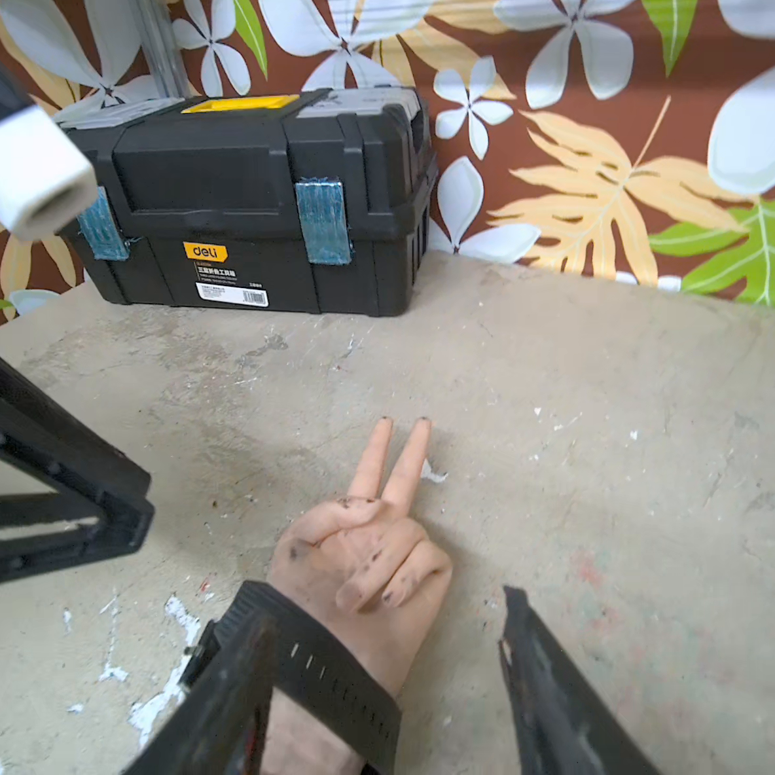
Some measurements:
right of the claw: the strap? Yes or no?
=> No
Along the approach vector, what's the offset from the TCP to the strap? Don't use digits.
=> Thirty-three millimetres
